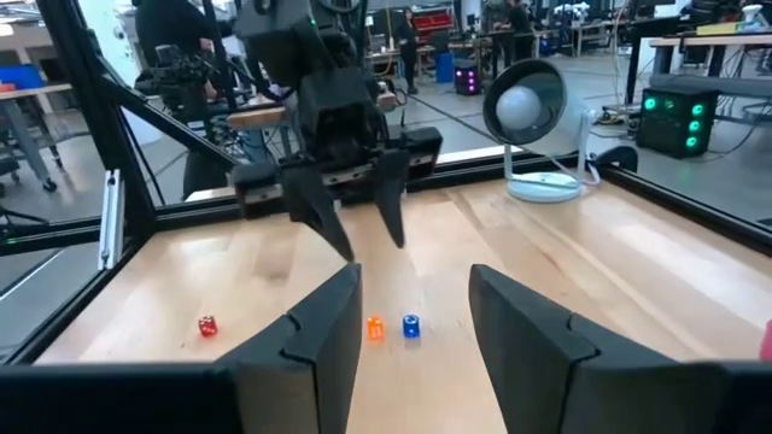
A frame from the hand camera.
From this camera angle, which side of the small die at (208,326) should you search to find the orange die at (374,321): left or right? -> right
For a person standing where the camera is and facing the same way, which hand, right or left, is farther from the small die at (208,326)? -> right
